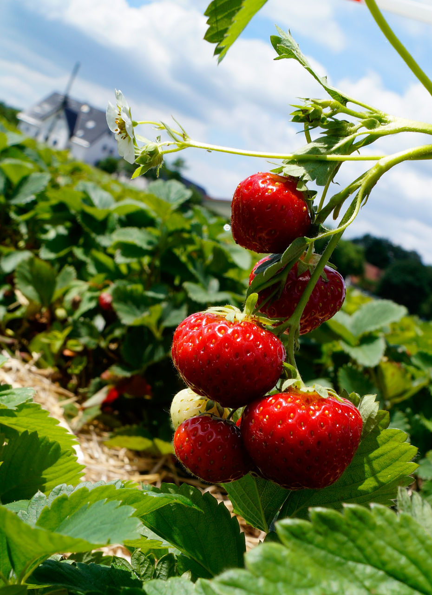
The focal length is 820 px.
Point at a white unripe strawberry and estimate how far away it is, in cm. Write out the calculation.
Position in the image: (193, 407)
Opposite edges: (171, 406), (229, 410)
Size in pixels = √((229 - 171)² + (410 - 406)²) = 58 px
Physical size ≈ 2.1 cm
Depth = focal length × physical size / size in pixels = 820 × 2.1 / 58 = 29.7 cm
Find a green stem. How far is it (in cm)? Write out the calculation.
Position in the image: (264, 154)
Opposite edges: (159, 145), (385, 156)
Size in pixels = √((385 - 159)² + (156 - 145)²) = 226 px
Physical size ≈ 7.1 cm
Depth = focal length × physical size / size in pixels = 820 × 7.1 / 226 = 25.8 cm
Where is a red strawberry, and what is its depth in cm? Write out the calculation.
Position in the image: (301, 437)
Opposite edges: (242, 435), (359, 441)
Size in pixels = √((359 - 242)² + (441 - 435)²) = 117 px
Physical size ≈ 3.7 cm
Depth = focal length × physical size / size in pixels = 820 × 3.7 / 117 = 25.9 cm
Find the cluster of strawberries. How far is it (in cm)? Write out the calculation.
Position in the image: (257, 365)
Opposite edges: (259, 475), (266, 175)
Size in pixels = √((266 - 259)² + (475 - 175)²) = 300 px
Physical size ≈ 9.7 cm
Depth = focal length × physical size / size in pixels = 820 × 9.7 / 300 = 26.5 cm
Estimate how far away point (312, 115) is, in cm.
25.9
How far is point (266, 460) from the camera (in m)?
0.256
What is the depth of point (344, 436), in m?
0.256
